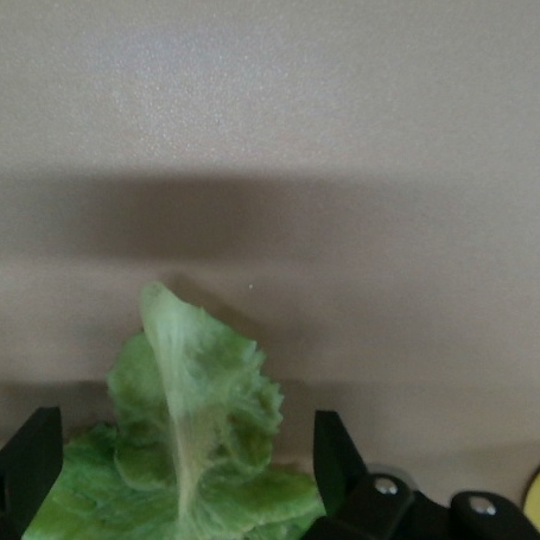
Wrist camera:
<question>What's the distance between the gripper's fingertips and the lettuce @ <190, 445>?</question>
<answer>0.9 cm</answer>
